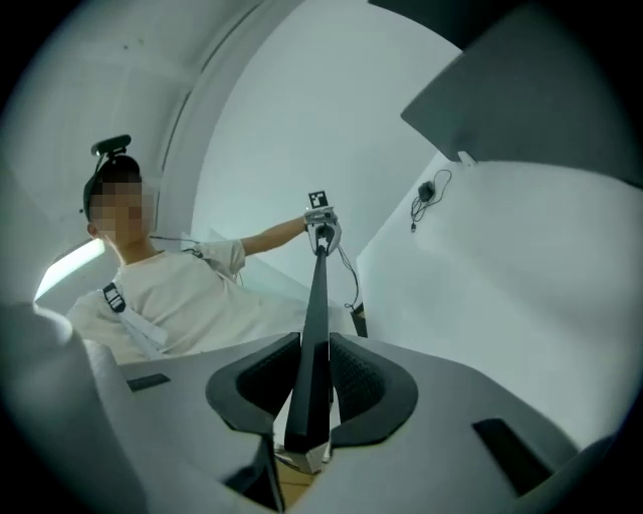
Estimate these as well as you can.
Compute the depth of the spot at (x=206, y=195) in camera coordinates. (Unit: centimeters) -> 150.3 centimeters
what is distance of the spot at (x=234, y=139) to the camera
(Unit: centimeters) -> 114.7 centimeters
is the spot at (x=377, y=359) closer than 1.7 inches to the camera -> no
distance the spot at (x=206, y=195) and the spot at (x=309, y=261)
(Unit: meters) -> 1.490 meters
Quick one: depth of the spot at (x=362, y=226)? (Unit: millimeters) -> 1337 millimeters
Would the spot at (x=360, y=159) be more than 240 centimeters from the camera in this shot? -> no
